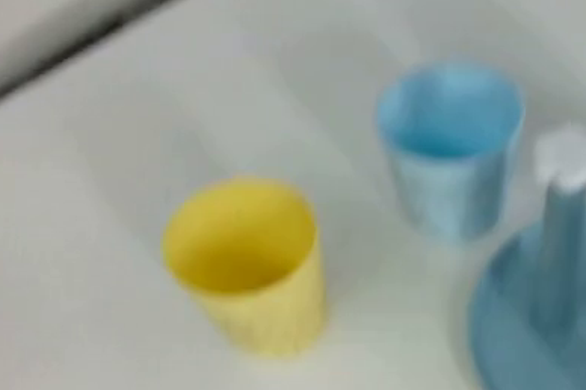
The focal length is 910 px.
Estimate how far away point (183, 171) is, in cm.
59.8
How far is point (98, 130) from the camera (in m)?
0.63
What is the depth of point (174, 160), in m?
0.60
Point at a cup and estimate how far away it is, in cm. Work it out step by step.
Location: (242, 247)
Edge pixels: (199, 192), (321, 330)
Apparent span = √((321 − 199)² + (330 − 192)²) = 184 px
Real span ≈ 10.0 cm
Distance from the camera = focal length × real span / apparent span = 910 × 10.0 / 184 = 49.5 cm
